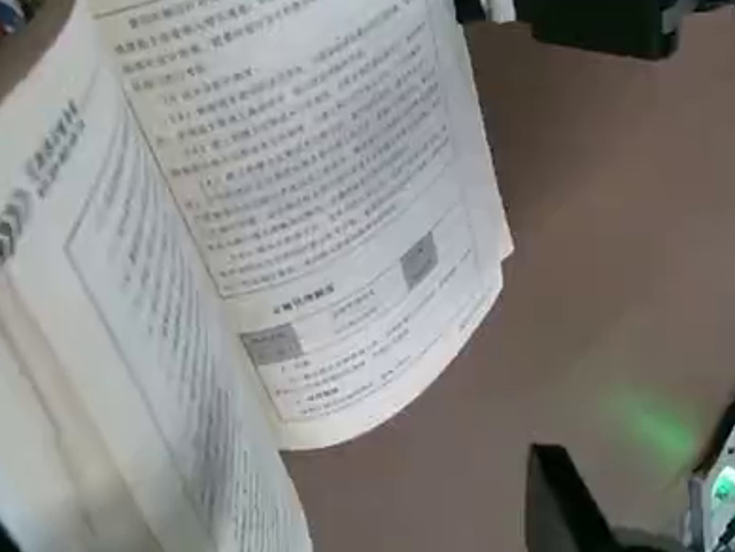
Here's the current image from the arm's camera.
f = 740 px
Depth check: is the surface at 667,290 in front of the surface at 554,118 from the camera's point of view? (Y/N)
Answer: N.
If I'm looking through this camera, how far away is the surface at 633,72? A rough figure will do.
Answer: Around 0.42 metres.
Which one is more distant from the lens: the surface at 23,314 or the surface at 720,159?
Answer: The surface at 720,159.
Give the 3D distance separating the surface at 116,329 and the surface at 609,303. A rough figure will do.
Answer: Around 0.42 metres.
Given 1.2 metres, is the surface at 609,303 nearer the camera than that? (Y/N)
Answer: Y.
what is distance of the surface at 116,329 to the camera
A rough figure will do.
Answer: Around 0.15 metres.
